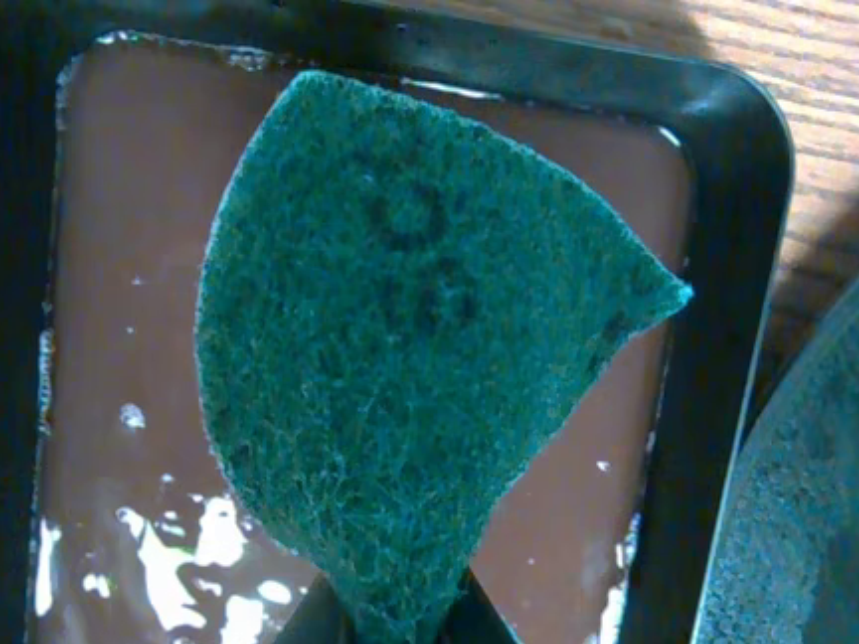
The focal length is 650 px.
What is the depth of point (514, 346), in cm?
8.0
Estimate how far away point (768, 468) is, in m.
0.203
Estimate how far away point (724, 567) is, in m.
0.207
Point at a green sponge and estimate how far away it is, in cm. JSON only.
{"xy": [432, 285], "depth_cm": 8.0}
